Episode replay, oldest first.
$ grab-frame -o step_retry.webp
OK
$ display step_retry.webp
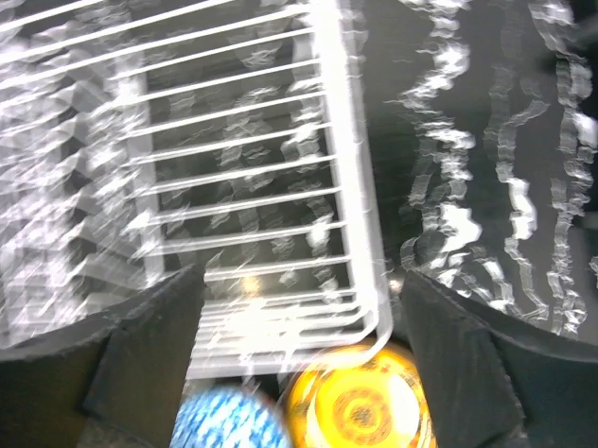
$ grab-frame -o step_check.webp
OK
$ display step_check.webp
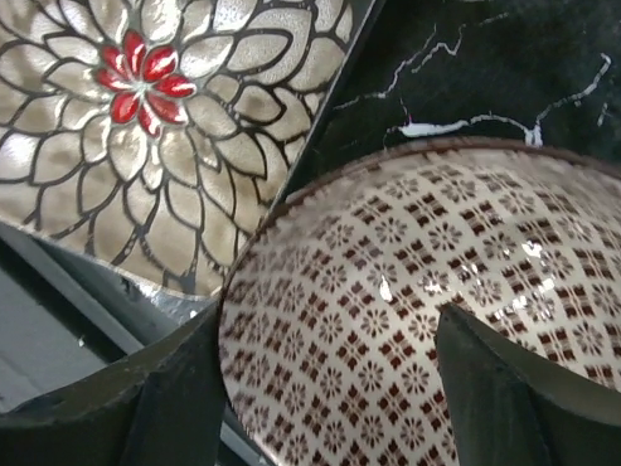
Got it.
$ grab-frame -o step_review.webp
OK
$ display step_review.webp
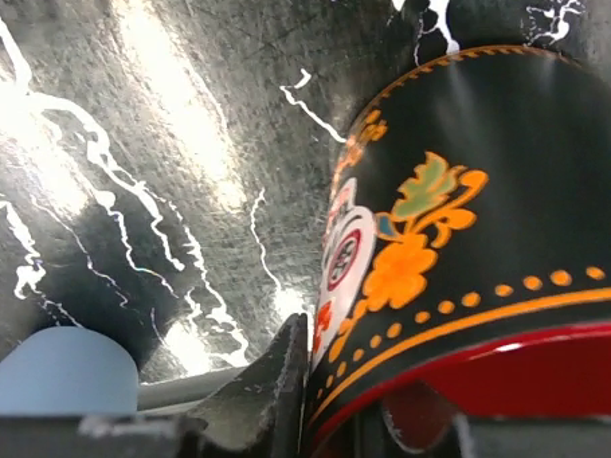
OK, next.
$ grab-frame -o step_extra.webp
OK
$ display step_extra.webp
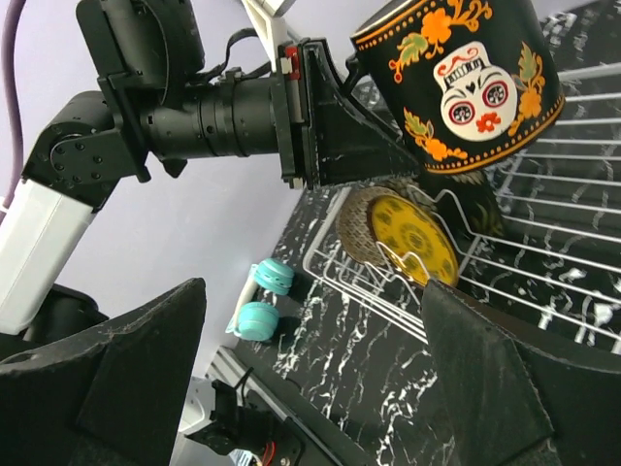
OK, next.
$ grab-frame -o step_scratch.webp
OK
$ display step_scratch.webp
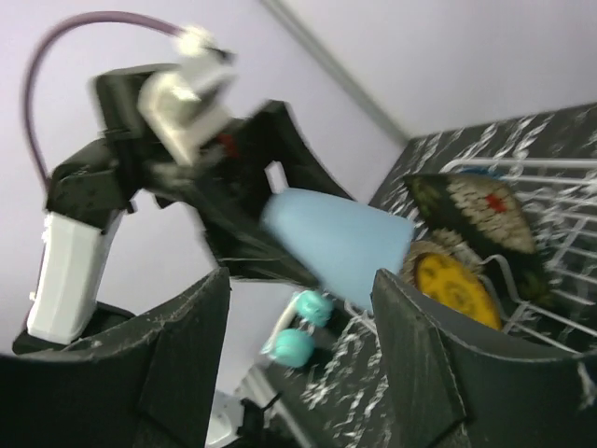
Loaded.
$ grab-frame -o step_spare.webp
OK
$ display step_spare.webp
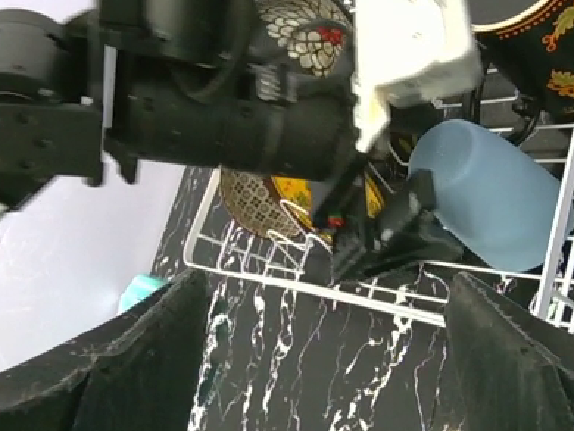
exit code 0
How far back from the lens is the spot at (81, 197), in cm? 90.6
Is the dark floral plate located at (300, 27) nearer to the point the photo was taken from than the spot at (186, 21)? no
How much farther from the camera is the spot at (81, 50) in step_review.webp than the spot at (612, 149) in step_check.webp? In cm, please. 2.8
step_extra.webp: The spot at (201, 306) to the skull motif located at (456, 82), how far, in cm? 18.8
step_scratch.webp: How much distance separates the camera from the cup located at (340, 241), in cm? 25.2
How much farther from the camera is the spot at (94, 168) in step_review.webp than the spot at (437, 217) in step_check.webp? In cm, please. 4.8
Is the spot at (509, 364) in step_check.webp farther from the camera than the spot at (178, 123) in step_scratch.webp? no
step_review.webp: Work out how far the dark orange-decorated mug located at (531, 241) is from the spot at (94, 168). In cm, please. 15.9
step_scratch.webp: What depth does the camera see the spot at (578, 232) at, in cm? 49.0
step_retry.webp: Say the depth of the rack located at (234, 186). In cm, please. 37.5
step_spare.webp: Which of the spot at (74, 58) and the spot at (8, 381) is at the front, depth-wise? spot at (8, 381)
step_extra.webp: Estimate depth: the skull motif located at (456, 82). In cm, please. 22.0
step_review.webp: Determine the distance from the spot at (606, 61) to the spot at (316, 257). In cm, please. 12.0
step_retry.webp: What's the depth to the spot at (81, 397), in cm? 7.0
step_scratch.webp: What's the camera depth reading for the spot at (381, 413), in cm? 55.9
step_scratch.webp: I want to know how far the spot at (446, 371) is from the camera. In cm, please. 7.1
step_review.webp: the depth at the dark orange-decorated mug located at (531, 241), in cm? 8.0
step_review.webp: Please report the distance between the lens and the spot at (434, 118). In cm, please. 12.6
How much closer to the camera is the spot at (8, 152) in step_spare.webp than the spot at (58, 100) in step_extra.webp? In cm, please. 43.8
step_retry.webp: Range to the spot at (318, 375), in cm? 35.0
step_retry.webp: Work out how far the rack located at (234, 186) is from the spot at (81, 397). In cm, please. 31.4
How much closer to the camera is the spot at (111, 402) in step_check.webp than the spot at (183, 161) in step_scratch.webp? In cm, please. 18.6
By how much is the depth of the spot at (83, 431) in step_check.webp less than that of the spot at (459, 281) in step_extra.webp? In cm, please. 43.8
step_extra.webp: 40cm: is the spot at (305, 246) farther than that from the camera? yes
